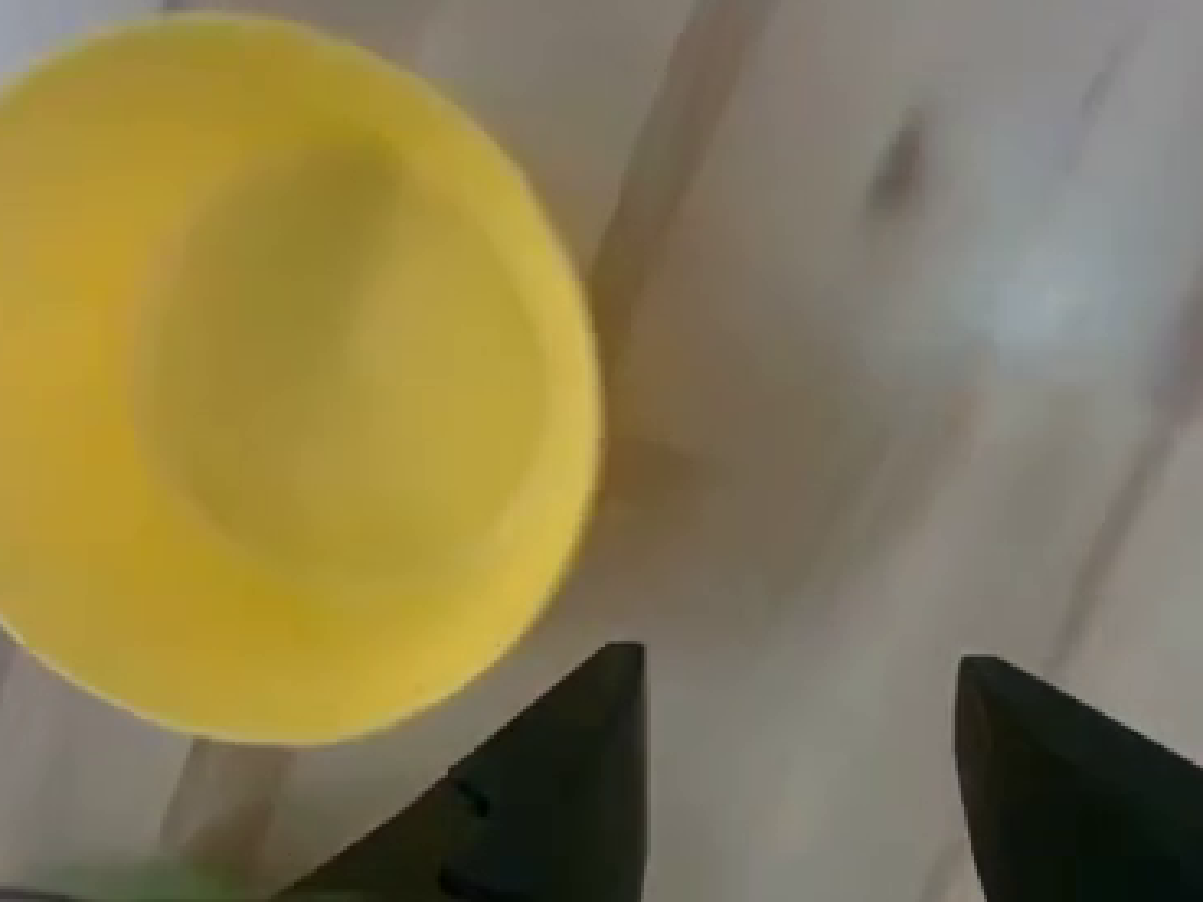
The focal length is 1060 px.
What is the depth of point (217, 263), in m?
0.214
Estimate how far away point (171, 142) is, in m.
0.193
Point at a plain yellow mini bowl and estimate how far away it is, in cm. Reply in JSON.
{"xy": [240, 374], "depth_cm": 21.9}
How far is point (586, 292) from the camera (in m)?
0.214
